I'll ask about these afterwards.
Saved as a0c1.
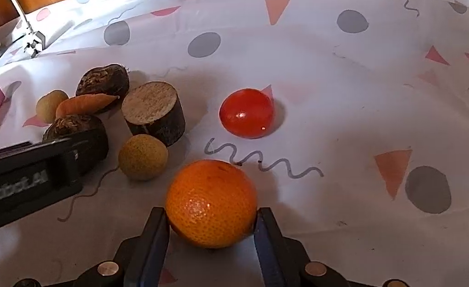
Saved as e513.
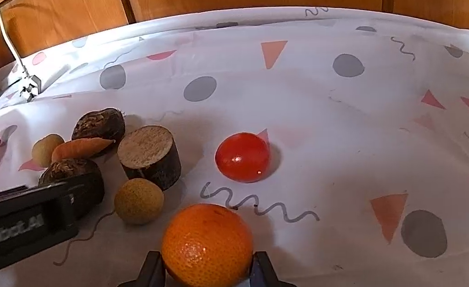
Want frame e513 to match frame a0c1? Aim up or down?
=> down
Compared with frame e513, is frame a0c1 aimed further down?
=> yes
